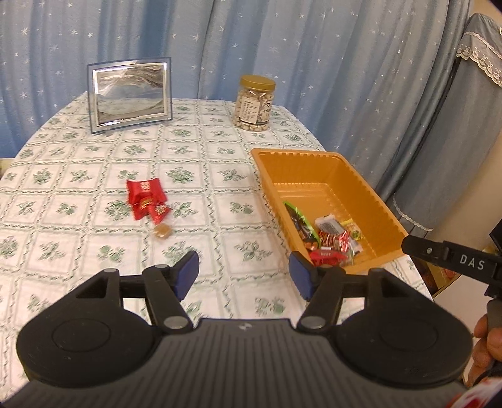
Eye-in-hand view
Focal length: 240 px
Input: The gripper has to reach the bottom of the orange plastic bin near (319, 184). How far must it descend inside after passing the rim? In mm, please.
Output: 66
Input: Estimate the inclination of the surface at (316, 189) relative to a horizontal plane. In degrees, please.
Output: 3
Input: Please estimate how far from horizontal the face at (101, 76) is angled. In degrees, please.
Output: 69
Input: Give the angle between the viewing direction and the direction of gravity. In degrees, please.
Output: 48
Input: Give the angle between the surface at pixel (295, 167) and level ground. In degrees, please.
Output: 73
